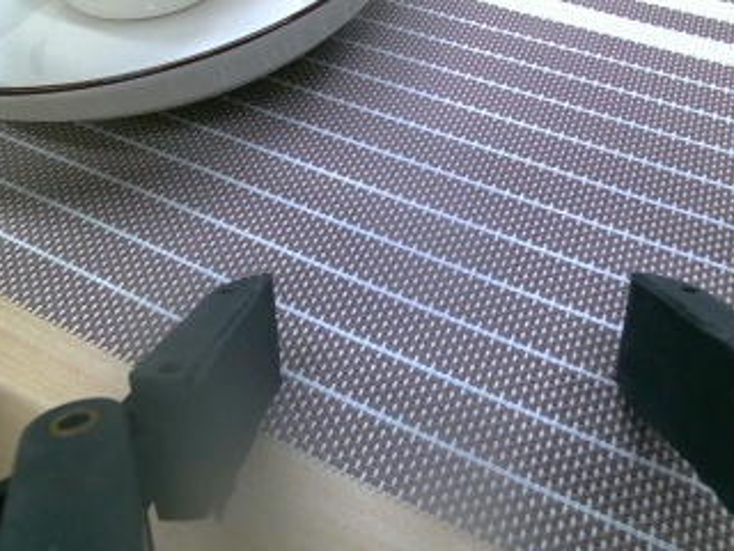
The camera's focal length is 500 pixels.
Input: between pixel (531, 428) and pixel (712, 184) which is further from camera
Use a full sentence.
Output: Of pixel (531, 428) and pixel (712, 184), the more distant from the viewpoint is pixel (712, 184).
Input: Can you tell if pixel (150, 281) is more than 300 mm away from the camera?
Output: No.
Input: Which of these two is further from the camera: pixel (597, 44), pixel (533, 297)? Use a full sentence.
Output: Of pixel (597, 44) and pixel (533, 297), the one farther from the camera is pixel (597, 44).
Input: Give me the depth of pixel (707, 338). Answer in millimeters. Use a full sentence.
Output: Measured from the camera, pixel (707, 338) is 66 mm away.
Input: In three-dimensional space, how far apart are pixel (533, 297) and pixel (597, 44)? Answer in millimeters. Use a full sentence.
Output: The distance of pixel (533, 297) from pixel (597, 44) is about 95 mm.
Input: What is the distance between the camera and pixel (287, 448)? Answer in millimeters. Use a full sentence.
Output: In camera coordinates, pixel (287, 448) has a depth of 100 mm.
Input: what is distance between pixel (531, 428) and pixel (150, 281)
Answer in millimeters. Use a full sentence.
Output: Taking depth into account, pixel (531, 428) and pixel (150, 281) are 92 mm apart.
